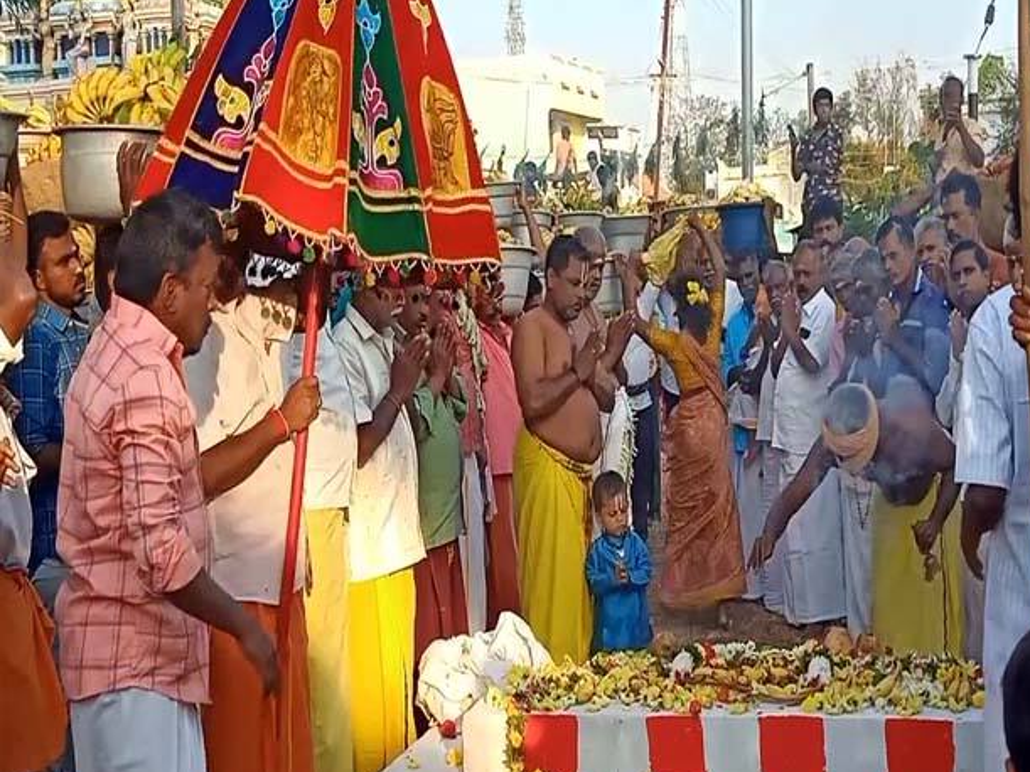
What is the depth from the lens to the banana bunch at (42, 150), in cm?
1055.1
